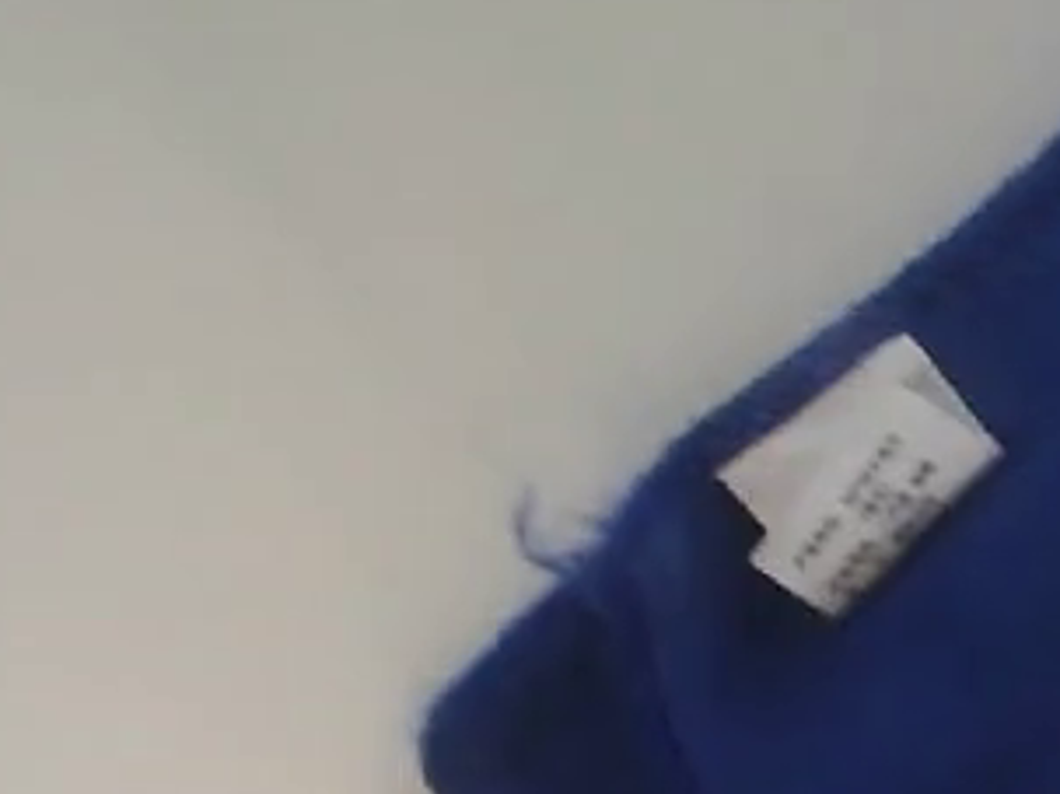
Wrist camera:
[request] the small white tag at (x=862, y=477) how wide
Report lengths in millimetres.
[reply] About 20 millimetres.
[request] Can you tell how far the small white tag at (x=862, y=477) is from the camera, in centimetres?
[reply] About 19.8 centimetres.
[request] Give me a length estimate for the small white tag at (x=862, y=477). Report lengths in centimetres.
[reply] About 3.0 centimetres.
